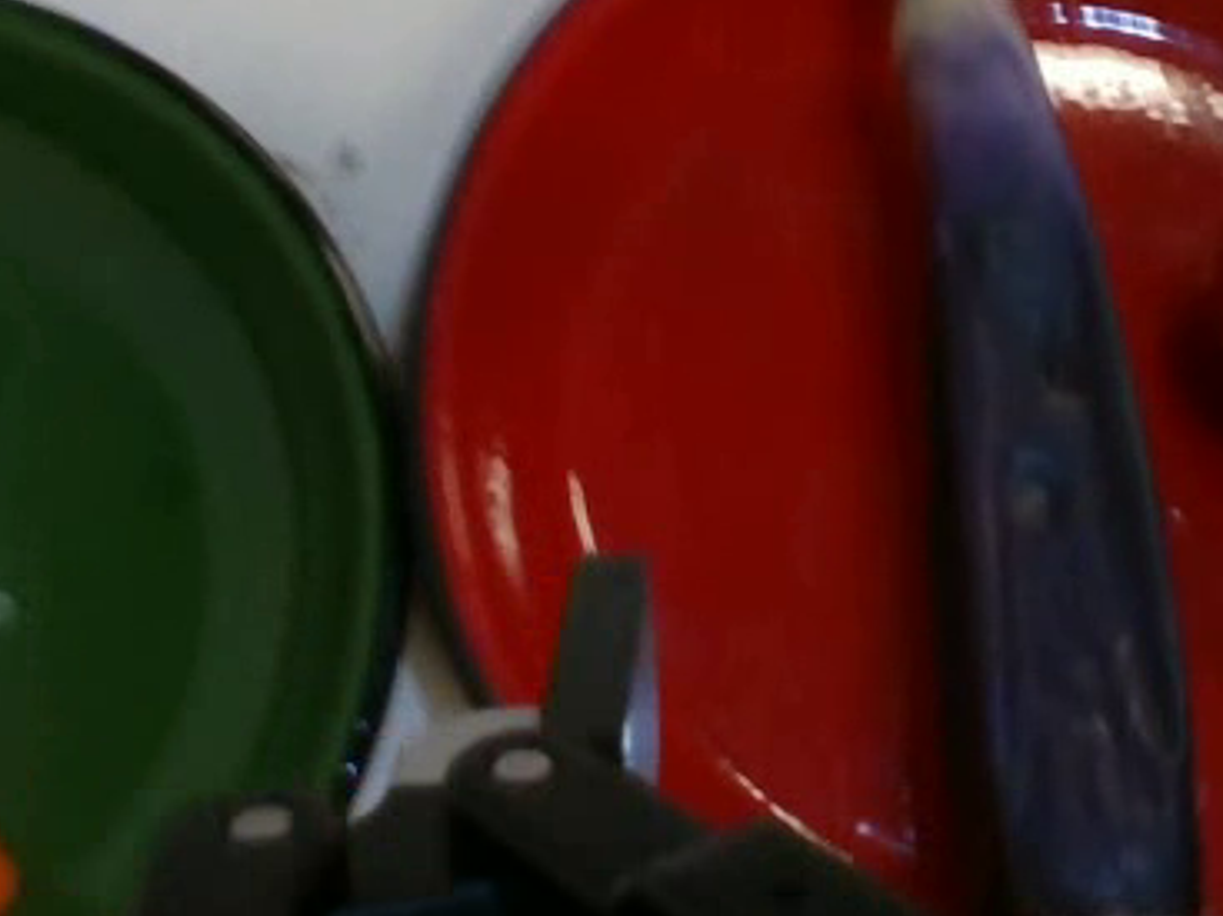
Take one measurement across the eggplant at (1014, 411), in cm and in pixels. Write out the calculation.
Real size ≈ 3.6 cm
Edge pixels: (935, 417), (1135, 402)
Size in pixels = √((1135 − 935)² + (417 − 402)²) = 201 px
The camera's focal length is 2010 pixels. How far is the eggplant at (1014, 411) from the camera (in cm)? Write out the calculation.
Distance = focal length × real size ÷ size in pixels = 2010 × 3.6 ÷ 201 = 36.0 cm
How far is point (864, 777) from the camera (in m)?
0.360
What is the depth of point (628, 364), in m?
0.384
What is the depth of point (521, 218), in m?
0.369
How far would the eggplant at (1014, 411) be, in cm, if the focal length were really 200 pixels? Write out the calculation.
Distance = focal length × real size ÷ size in pixels = 200 × 3.6 ÷ 201 = 3.6 cm
